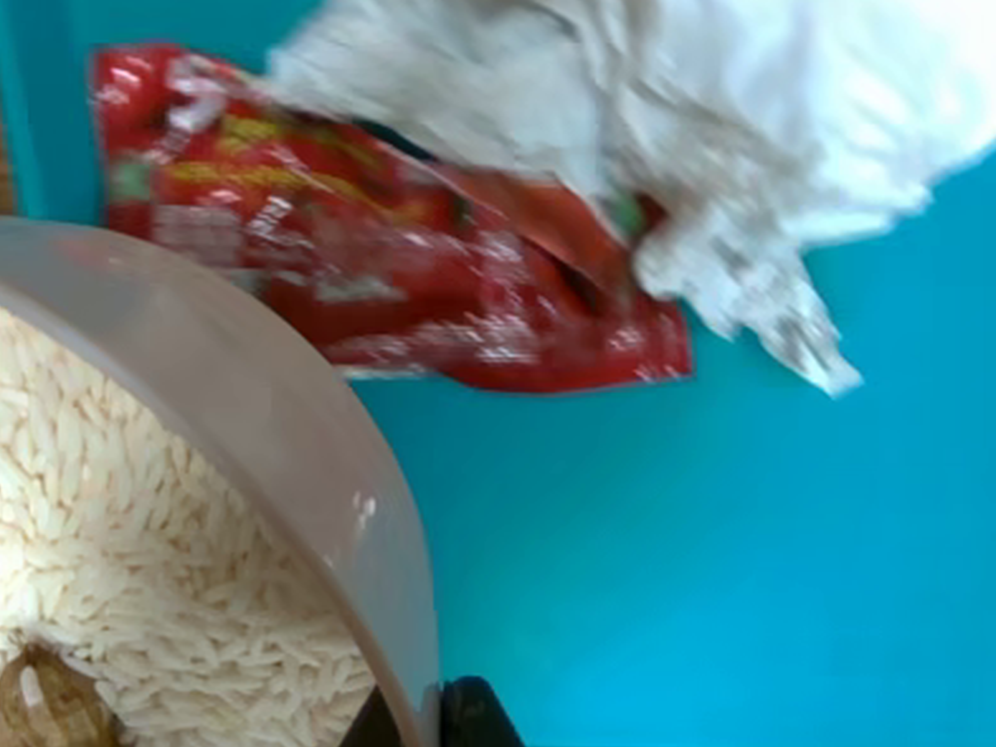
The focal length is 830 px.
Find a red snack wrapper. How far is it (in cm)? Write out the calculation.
Location: (442, 269)
Opposite edges: (101, 147), (690, 367)
Span in the image = √((690 - 101)² + (367 - 147)²) = 629 px
Actual span ≈ 15.0 cm
Depth = focal length · actual span / span in the image = 830 · 15.0 / 629 = 19.8 cm
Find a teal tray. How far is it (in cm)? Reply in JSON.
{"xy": [802, 629], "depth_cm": 22.6}
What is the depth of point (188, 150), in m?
0.18
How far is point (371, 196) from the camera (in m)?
0.18
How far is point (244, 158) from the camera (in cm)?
18.0
